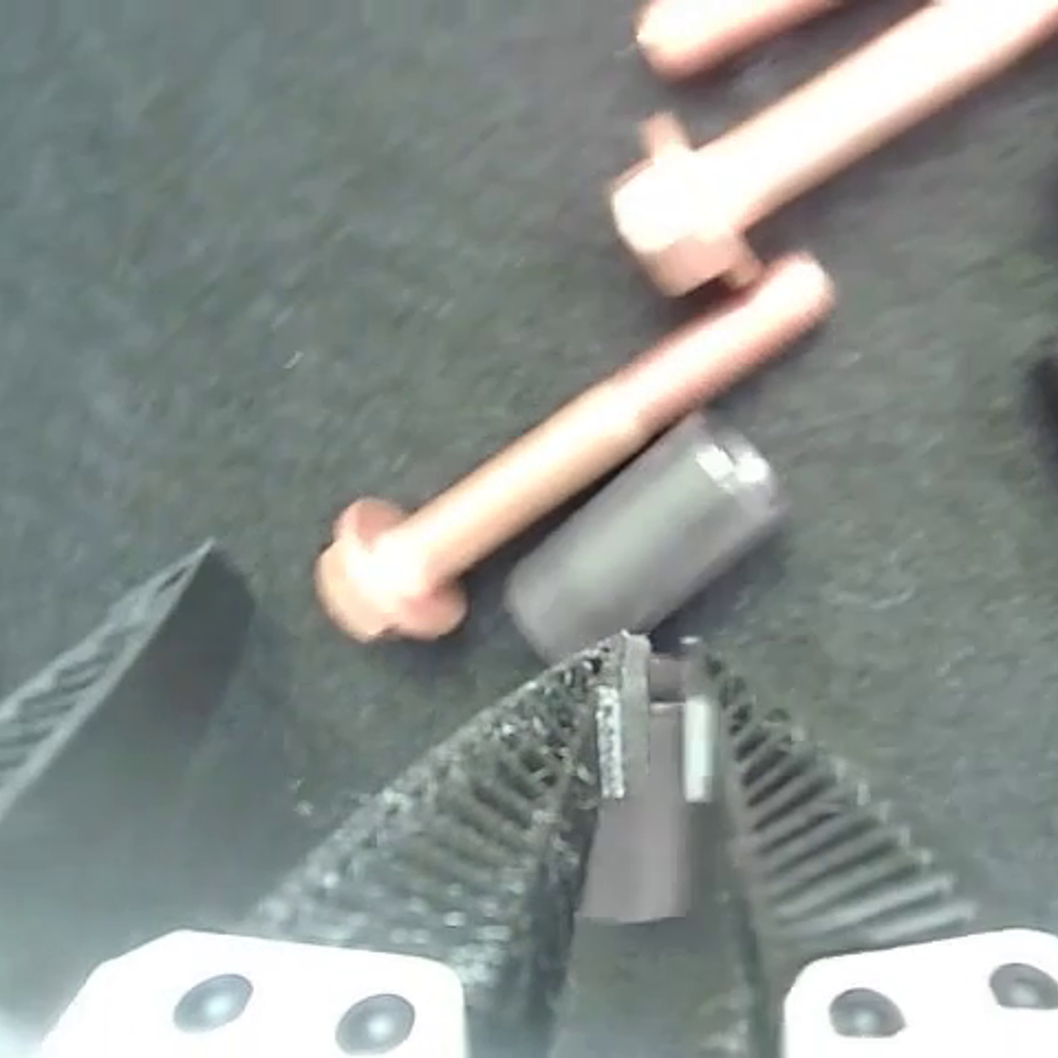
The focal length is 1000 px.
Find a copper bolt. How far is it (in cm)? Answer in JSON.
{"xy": [578, 441], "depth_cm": 13.4}
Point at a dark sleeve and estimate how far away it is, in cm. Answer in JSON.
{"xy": [644, 838], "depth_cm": 13.3}
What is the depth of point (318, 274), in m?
0.14
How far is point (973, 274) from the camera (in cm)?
12.6
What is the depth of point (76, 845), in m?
0.11
